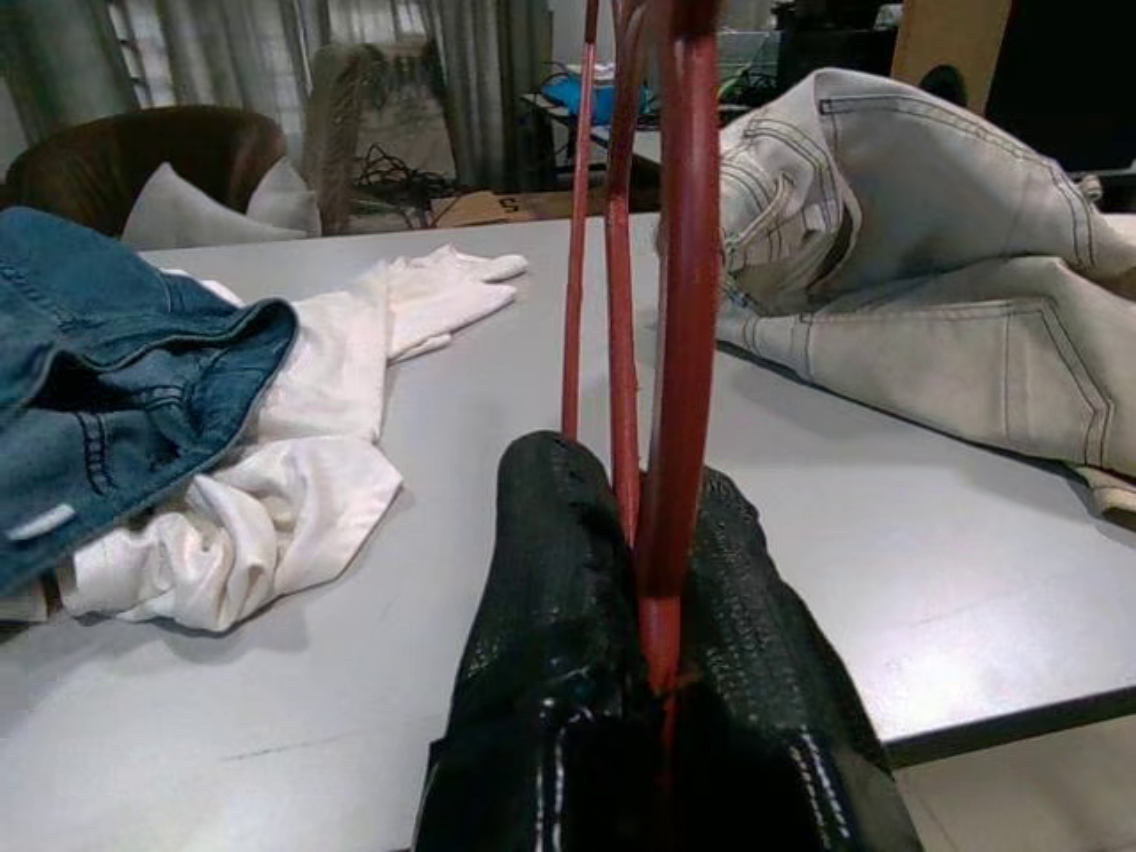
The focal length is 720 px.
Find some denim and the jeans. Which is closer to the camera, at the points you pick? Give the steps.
Denim: pixel (135, 373), depth ≈ 35.9 cm
Jeans: pixel (920, 265), depth ≈ 47.0 cm
Depths: 35.9 < 47.0
Closer to the camera: denim
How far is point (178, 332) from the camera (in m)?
0.40
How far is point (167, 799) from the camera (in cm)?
22.0
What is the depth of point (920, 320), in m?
0.43
